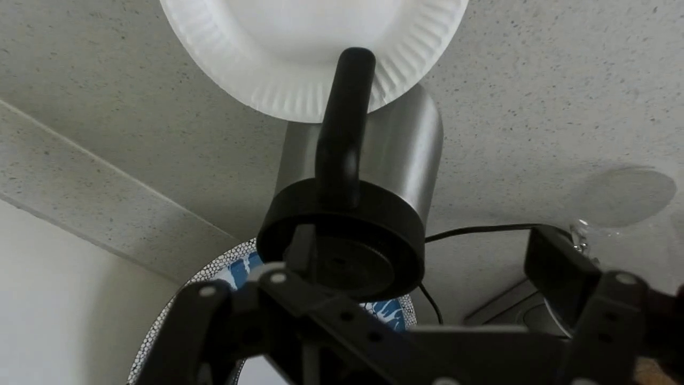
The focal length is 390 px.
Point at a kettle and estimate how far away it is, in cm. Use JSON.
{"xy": [335, 179], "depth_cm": 24.6}
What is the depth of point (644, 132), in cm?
37.1
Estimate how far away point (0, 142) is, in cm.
47.3
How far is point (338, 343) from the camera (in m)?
0.084
